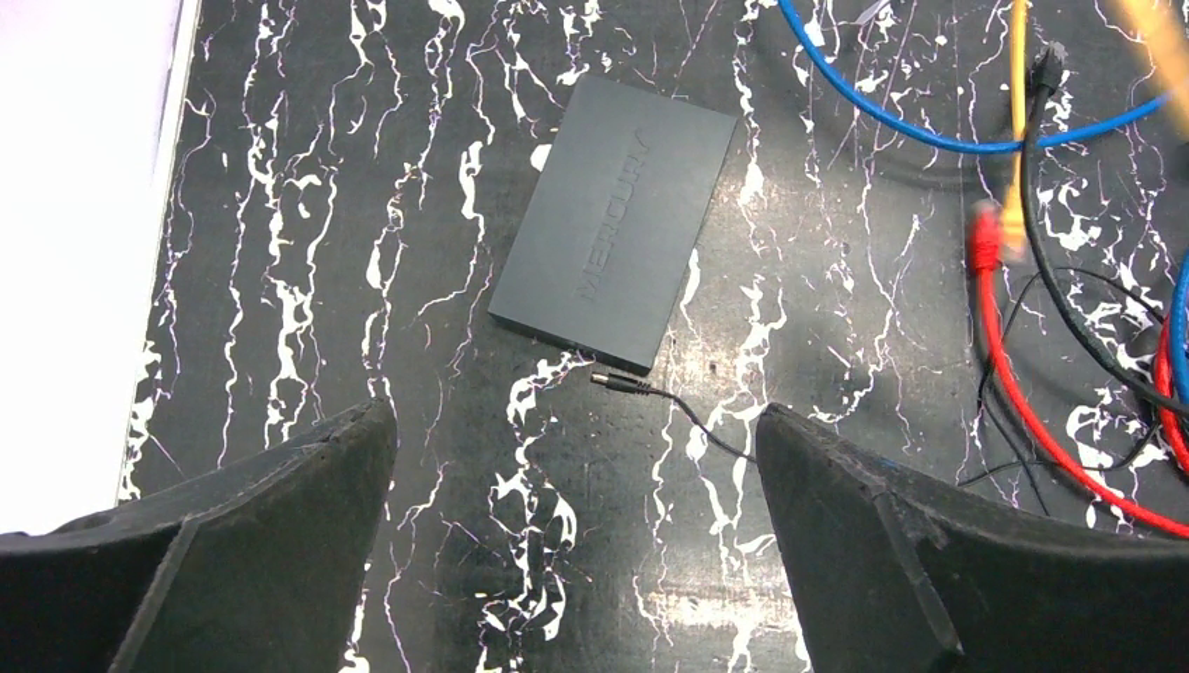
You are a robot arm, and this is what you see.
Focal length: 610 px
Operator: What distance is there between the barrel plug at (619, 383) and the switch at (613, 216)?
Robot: 97 millimetres.
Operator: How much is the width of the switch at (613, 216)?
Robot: 98 millimetres.
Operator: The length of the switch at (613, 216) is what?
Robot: 160 millimetres.
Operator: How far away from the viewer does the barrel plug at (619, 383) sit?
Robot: 357 millimetres.
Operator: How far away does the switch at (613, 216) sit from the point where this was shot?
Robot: 350 millimetres.
